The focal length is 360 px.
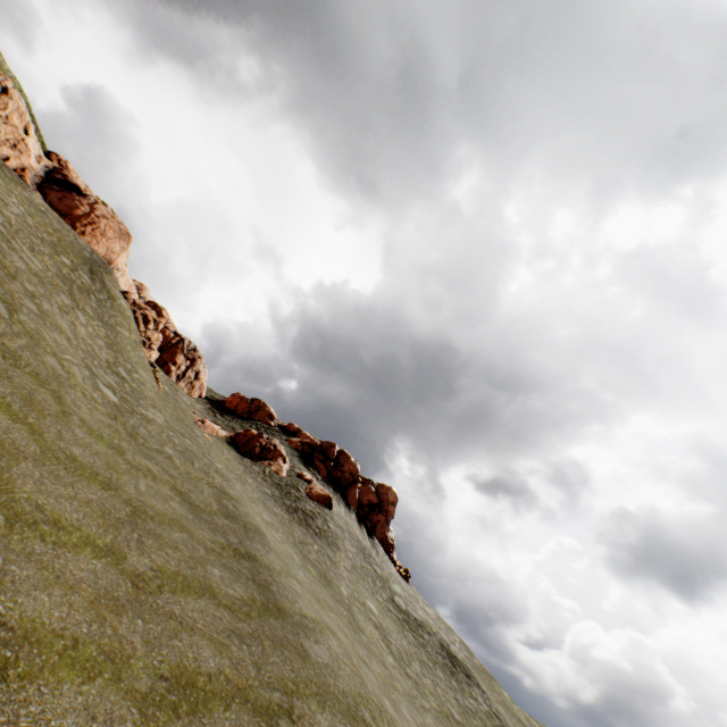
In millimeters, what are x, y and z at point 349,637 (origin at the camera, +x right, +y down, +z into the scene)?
(-639, 12346, 16359)

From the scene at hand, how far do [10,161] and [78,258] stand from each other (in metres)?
14.6

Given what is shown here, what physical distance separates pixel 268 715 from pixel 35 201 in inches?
1562

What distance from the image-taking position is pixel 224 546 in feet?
46.0

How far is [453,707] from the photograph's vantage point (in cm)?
2086

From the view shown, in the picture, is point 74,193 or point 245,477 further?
point 74,193

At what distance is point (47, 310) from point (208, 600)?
52.1 ft

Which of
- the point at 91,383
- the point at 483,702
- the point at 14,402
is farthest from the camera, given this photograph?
the point at 483,702

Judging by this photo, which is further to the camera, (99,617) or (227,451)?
(227,451)

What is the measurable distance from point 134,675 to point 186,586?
3.54 meters

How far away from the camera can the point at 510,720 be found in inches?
1110

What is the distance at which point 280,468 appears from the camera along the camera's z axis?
34.6m

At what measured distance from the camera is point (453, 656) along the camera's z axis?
1062 inches

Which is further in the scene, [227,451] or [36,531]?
[227,451]

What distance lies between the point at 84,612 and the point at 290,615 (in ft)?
24.3

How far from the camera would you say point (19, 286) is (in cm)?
1625

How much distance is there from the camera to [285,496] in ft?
98.5

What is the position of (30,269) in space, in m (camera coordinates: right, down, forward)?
(-17.20, -4.83, 18.75)

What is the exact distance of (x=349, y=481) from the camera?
146 ft

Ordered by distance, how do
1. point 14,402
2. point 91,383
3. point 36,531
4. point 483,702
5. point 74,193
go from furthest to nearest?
point 74,193, point 483,702, point 91,383, point 14,402, point 36,531

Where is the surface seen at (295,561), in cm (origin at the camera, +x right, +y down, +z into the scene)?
(-363, 1065, 1953)

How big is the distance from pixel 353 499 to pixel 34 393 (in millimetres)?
37313

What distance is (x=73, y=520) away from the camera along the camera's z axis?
8711 millimetres
